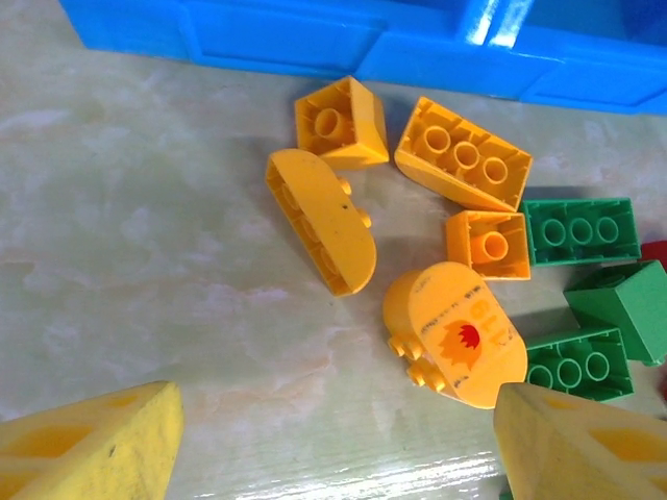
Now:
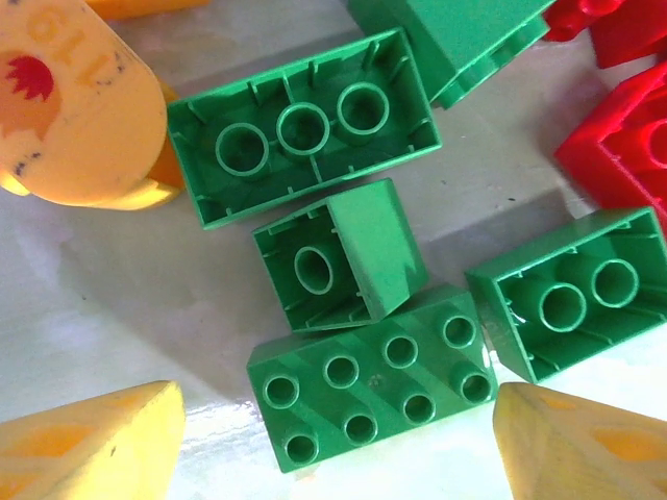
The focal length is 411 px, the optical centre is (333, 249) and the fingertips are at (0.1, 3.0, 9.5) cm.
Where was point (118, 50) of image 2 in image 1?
[509, 327]
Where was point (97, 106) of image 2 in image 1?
[498, 356]
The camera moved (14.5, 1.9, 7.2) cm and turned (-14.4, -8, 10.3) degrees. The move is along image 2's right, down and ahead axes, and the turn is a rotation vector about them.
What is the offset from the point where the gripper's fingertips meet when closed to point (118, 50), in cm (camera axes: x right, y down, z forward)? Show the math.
In image 1: (509, 327)
Lens distortion: small
With the camera's turn undone = (509, 327) rotated by (14.4, 8, -10.3) degrees = (583, 185)
Disparity in x = 583 - 118 = 465 px
Pixels from centre = 583 - 333 = 250 px
Depth = (focal length × move right - pixels from centre × move ahead) / disparity = (411 × 14.5 - 250 × 7.2) / 465 = (5959.5 - 1800) / 465 = 4159.5 / 465 = 8.9 cm
Right of the camera = (x - centre x) × depth / focal length = (118 - 333) × 8.9 / 411 = -4.7 cm
Down from the camera = (y - centre y) × depth / focal length = (50 - 249) × 8.9 / 411 = -4.3 cm
Offset = (right, down, depth) - fingertips = (-4.7, -4.3, 8.9) - (0.1, 3.0, 9.5) = (-4.8, -7.3, -0.6) cm
Between the fingers? no
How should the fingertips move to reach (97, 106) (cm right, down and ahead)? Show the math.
In image 1: (498, 356)
Lens distortion: small
With the camera's turn undone = (498, 356) rotated by (14.4, 8, -10.3) degrees = (572, 217)
Disparity in x = 572 - 97 = 475 px
Pixels from centre = 572 - 333 = 239 px
Depth = (focal length × move right - pixels from centre × move ahead) / disparity = (411 × 14.5 - 239 × 7.2) / 475 = (5959.5 - 1720.8) / 475 = 4238.7 / 475 = 8.9 cm
Right of the camera = (x - centre x) × depth / focal length = (97 - 333) × 8.9 / 411 = -5.1 cm
Down from the camera = (y - centre y) × depth / focal length = (106 - 249) × 8.9 / 411 = -3.1 cm
Offset = (right, down, depth) - fingertips = (-5.1, -3.1, 8.9) - (0.1, 3.0, 9.5) = (-5.2, -6.1, -0.6) cm
Between the fingers? no
